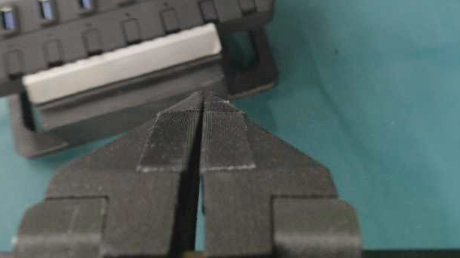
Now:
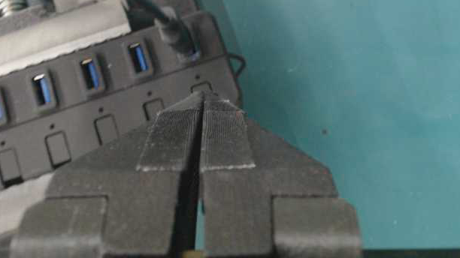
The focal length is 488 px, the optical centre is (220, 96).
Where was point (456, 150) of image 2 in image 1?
[445, 68]
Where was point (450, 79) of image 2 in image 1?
[442, 14]
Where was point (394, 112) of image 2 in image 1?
[395, 38]
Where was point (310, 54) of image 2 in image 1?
out of view
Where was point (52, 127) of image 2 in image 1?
[127, 17]
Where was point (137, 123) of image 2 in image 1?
[194, 15]
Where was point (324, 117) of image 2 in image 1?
[337, 40]
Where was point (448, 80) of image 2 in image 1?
[440, 15]
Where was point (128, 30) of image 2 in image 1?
out of view
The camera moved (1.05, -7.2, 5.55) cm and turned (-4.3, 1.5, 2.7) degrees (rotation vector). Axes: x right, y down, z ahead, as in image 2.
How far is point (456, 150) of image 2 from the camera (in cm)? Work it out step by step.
Match in image 1: (445, 68)
Lens distortion: small
Without the rotation = (445, 68) rotated by (4.3, -1.5, -2.7) degrees = (429, 21)
Disparity in y = 21 - 150 = -129 px
Pixels from centre = 21 - 96 = -75 px
Depth = (focal length × move down - pixels from centre × move ahead) / disparity = (488 × (-7.2) - (-75) × 5.55) / (-129) = (-3513.6 - (-416.25)) / (-129) = -3097.35 / (-129) = 24.0 cm
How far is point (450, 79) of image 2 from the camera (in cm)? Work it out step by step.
Match in image 1: (442, 14)
Lens distortion: small
Without the rotation = (442, 14) rotated by (4.3, -1.5, -2.7) degrees = (425, -33)
Disparity in y = -33 - 79 = -112 px
Pixels from centre = -33 - 96 = -129 px
Depth = (focal length × move down - pixels from centre × move ahead) / disparity = (488 × (-7.2) - (-129) × 5.55) / (-112) = (-3513.6 - (-715.95)) / (-112) = -2797.65 / (-112) = 25.0 cm
